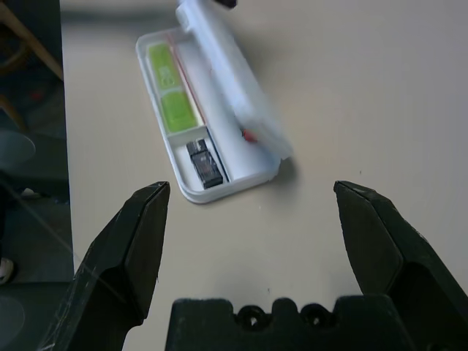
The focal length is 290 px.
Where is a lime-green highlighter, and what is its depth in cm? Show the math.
Location: (179, 118)
Opposite edges: (159, 91), (182, 83)
Span in the image = √((182 − 159)² + (91 − 83)²) = 24 px
True span ≈ 2.4 cm
Depth = focal length × true span / span in the image = 290 × 2.4 / 24 = 29.0 cm
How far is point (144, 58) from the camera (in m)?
0.317
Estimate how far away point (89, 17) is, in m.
0.379
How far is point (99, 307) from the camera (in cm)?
7.6
